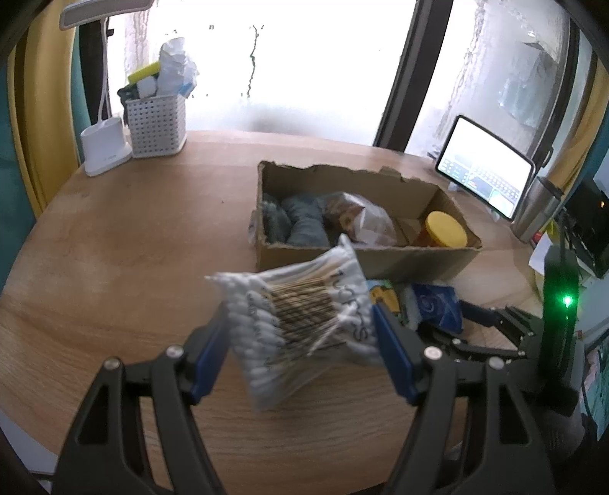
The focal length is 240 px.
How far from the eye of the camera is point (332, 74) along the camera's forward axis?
44.5cm

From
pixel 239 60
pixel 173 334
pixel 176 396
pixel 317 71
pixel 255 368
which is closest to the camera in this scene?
pixel 176 396

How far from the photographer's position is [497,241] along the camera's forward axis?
37.0 centimetres

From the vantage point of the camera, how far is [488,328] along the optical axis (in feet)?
0.748

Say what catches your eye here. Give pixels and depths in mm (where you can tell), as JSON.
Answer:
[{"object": "white desk lamp", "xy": [103, 152]}, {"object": "white basket", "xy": [157, 125], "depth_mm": 300}, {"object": "round wooden table", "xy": [123, 244], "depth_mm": 214}, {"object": "tablet", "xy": [482, 179], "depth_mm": 426}]

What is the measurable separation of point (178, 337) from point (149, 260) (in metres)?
0.094

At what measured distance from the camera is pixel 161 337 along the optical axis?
16.4cm

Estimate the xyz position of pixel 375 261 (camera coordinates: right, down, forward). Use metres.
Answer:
(0.062, 0.013, 0.200)

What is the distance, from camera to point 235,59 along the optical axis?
0.381m

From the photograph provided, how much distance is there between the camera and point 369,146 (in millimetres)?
530

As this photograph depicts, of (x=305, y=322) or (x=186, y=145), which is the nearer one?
(x=305, y=322)

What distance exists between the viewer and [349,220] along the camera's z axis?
9.22 inches

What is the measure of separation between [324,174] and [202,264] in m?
0.167

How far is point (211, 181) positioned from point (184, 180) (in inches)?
1.74

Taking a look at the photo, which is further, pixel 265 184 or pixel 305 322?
pixel 265 184

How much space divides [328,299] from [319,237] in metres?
0.112

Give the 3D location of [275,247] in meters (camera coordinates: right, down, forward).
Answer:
(-0.020, 0.000, 0.168)

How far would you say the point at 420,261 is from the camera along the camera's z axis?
215 millimetres
